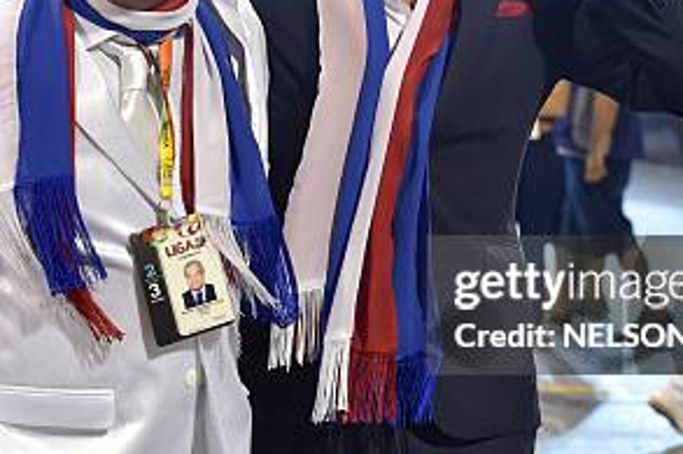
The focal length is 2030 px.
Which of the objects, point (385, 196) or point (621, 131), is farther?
point (621, 131)

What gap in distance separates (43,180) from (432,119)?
2.04ft

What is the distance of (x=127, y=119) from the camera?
2706 mm

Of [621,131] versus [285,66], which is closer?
[285,66]

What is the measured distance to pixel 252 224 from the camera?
2.79 m

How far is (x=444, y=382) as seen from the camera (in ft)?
9.82

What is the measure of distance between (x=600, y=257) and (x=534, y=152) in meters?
1.72

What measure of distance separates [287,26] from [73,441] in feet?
2.29

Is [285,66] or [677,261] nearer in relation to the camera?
[285,66]

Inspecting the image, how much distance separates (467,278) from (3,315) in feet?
2.39

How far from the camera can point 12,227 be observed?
8.64 ft

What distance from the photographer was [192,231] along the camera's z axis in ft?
8.88

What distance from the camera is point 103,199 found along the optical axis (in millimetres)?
2684

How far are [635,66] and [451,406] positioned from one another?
0.57 metres

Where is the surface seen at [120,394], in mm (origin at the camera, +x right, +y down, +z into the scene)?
(-296, 224, 2720)

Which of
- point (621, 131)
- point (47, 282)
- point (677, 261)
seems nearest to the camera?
point (47, 282)

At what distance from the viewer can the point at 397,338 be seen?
2982 mm

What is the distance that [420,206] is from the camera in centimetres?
295

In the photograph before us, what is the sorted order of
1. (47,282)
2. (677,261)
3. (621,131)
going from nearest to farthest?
(47,282) < (677,261) < (621,131)

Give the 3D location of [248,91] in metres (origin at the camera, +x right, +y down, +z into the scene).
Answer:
(-0.13, -0.19, 2.84)

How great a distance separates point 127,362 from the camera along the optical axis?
8.89 ft

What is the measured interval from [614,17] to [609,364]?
250cm

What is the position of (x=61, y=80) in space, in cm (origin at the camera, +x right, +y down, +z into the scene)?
(-36, -19, 263)
